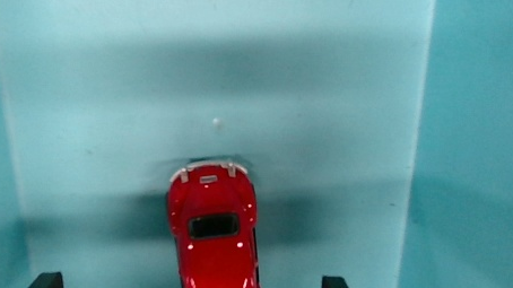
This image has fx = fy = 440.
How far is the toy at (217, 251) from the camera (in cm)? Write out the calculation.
Actual size ≈ 3.8 cm
Opposite edges: (178, 254), (256, 249)
Size in the image = √((256 − 178)² + (254 − 249)²) = 78 px
Distance = focal length × actual size ÷ size in the image = 440 × 3.8 ÷ 78 = 21.4 cm
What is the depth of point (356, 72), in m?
0.231
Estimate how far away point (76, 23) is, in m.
0.214
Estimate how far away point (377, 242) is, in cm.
26.5
